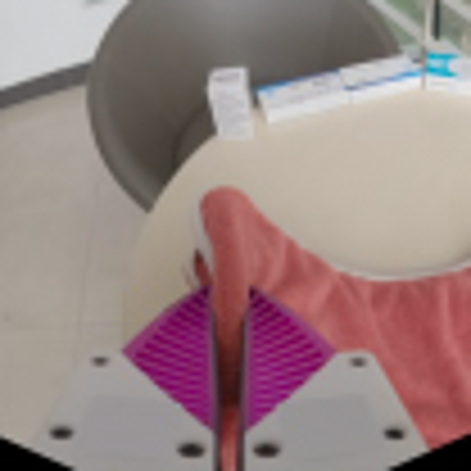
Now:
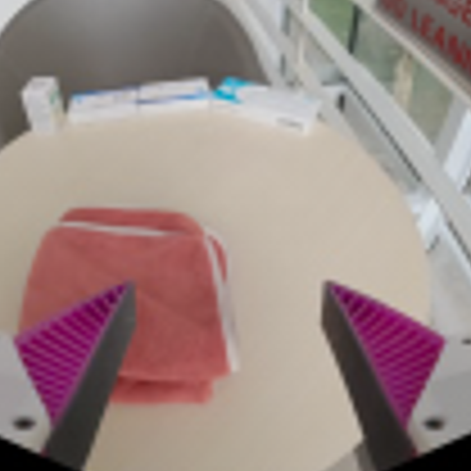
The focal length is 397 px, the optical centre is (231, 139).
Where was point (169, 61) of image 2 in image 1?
[299, 49]
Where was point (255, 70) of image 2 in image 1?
[395, 48]
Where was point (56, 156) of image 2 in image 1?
[267, 163]
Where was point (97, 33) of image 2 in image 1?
[215, 27]
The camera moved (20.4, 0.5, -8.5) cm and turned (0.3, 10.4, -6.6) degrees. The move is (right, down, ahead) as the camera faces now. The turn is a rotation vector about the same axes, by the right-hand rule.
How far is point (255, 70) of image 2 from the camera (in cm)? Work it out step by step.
Same point in image 1: (395, 48)
Lens distortion: too large to triangulate
Depth by eye ≈ 110.9 cm
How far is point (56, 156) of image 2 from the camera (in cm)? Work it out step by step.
Same point in image 1: (267, 163)
Lens distortion: too large to triangulate
Depth by eye ≈ 52.2 cm
